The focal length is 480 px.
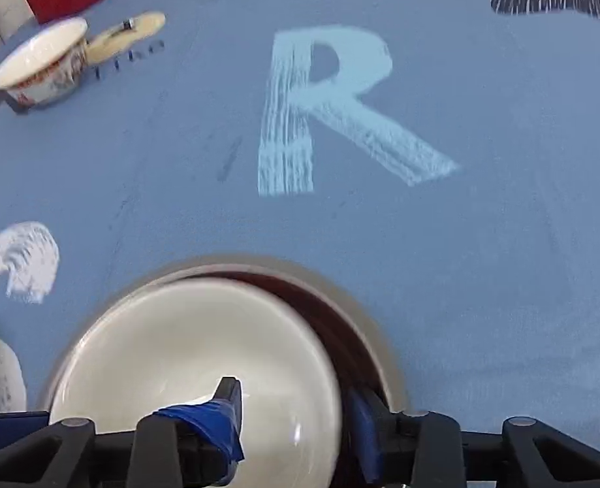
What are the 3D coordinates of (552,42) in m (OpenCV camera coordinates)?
(0.201, -0.164, 0.330)

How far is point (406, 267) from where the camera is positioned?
23.4 centimetres

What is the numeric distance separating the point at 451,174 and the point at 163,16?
41.3cm

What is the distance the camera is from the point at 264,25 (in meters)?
0.428

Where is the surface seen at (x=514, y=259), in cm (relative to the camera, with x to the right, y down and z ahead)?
(10.5, 0.6, 22.3)

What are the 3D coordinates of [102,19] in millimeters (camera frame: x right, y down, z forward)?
(-263, -304, 570)

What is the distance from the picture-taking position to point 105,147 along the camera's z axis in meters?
0.359

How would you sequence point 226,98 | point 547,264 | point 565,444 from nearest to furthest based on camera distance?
point 565,444 → point 547,264 → point 226,98

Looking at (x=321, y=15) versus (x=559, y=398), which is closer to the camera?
(x=559, y=398)

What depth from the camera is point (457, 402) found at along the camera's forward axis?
0.618ft

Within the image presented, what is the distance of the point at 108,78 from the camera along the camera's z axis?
1.442 ft

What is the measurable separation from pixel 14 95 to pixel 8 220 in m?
0.156

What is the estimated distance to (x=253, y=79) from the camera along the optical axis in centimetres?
36.7

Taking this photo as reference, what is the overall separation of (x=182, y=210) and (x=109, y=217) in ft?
0.181

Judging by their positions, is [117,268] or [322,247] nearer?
[322,247]

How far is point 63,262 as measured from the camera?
0.949 feet

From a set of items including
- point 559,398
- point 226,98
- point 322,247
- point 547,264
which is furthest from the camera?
point 226,98

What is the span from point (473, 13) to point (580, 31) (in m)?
0.096

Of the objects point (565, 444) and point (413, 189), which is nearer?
point (565, 444)

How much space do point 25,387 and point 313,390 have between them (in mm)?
193

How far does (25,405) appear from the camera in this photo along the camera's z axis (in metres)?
0.229

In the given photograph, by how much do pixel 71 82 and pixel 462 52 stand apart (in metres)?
0.361

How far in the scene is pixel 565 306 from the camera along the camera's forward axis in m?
0.202
